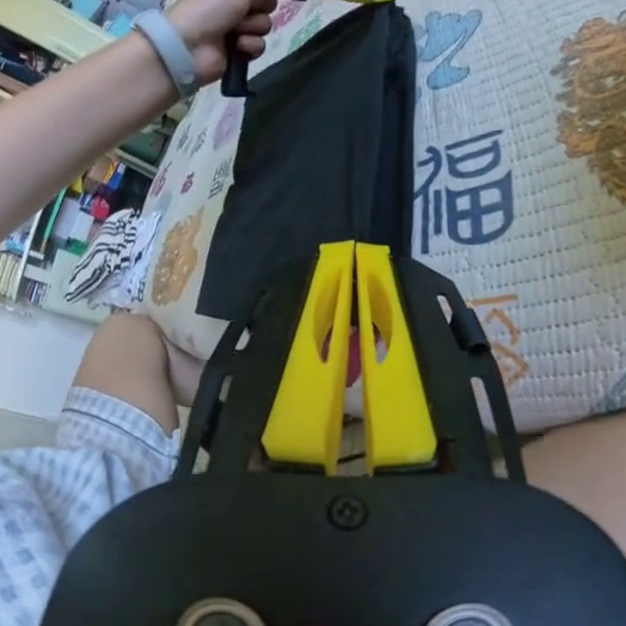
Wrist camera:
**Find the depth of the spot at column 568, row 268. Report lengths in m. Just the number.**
0.137

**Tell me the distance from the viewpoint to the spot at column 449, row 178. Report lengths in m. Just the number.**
0.195

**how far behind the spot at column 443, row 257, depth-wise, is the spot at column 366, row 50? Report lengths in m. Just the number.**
0.046

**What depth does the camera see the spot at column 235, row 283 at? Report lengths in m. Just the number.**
0.335

